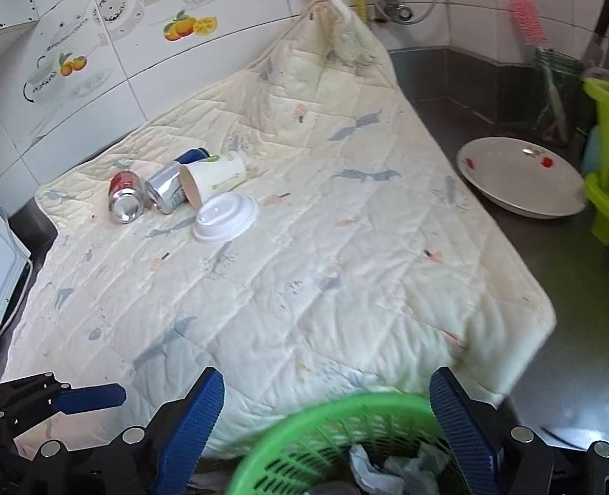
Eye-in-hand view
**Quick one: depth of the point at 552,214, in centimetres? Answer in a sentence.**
The point at 552,214 has a depth from the camera of 27.4 centimetres.

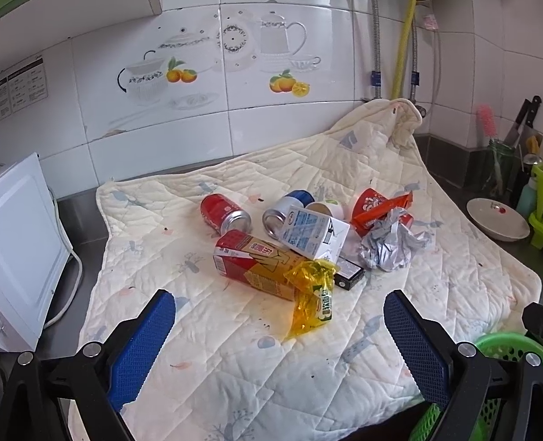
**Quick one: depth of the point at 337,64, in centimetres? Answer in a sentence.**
The point at 337,64 has a depth from the camera of 57.7 centimetres.

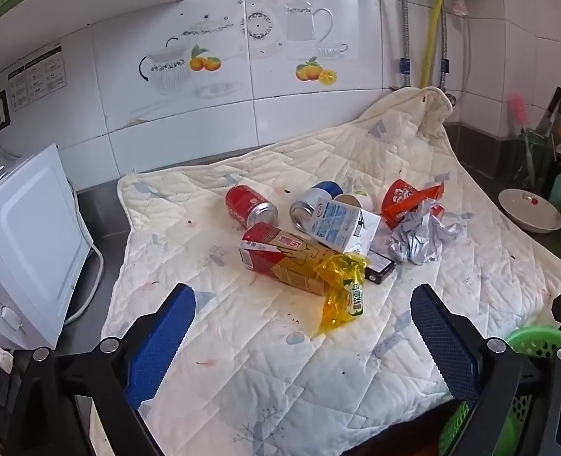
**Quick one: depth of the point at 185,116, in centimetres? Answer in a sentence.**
The point at 185,116 has a depth from the camera of 52.7 centimetres.

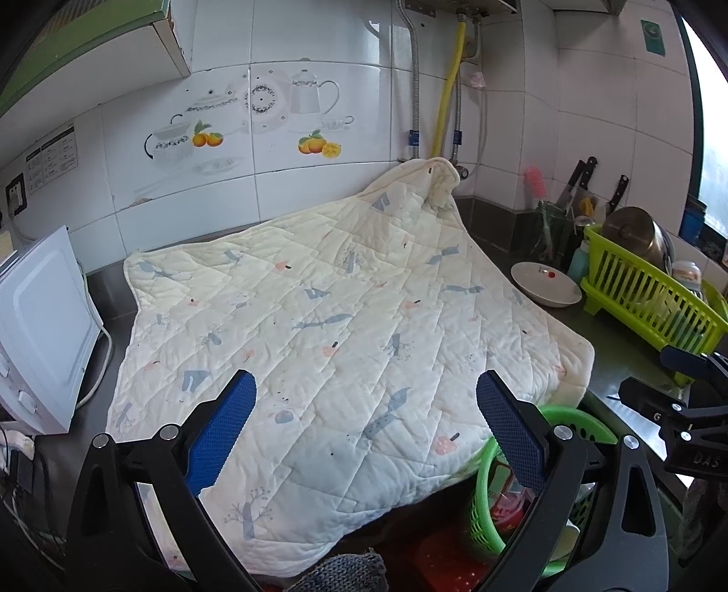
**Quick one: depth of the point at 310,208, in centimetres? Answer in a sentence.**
The point at 310,208 has a depth from the camera of 58.4 centimetres.

